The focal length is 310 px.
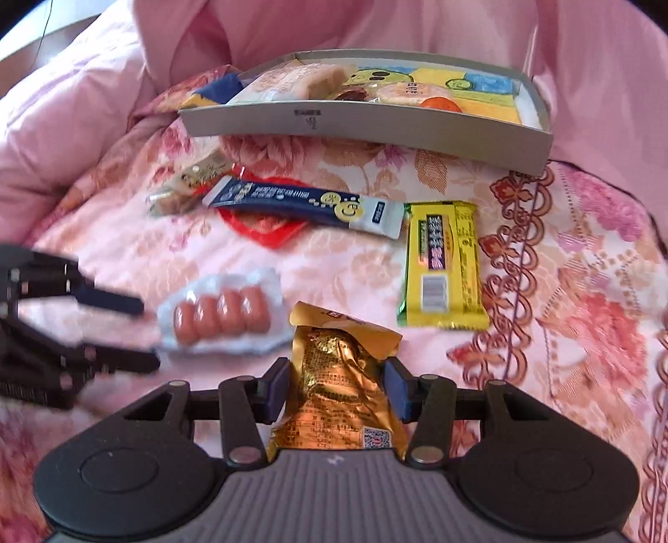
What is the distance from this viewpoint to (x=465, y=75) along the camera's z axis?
30.6cm

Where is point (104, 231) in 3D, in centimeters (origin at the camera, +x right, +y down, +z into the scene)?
(-24.9, -6.4, 25.8)

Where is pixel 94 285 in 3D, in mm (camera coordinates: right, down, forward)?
(-165, -4, 164)

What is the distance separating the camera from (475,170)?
20.8cm

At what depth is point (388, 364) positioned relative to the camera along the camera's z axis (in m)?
0.126

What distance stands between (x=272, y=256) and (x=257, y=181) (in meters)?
0.091

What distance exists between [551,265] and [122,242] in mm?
377

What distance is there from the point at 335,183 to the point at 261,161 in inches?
3.55

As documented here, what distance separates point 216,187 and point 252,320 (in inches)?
6.26

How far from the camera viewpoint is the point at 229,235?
0.247 metres

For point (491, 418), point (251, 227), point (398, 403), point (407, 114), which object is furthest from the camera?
point (251, 227)

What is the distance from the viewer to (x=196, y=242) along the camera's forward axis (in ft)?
0.810

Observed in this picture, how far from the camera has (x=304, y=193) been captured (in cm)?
24.6

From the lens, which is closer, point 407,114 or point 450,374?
point 450,374

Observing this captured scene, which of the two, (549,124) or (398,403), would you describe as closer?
(398,403)

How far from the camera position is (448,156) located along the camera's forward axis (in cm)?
21.4

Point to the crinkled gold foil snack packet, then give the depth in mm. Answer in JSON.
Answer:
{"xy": [338, 401], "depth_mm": 118}

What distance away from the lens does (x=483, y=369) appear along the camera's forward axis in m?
0.151
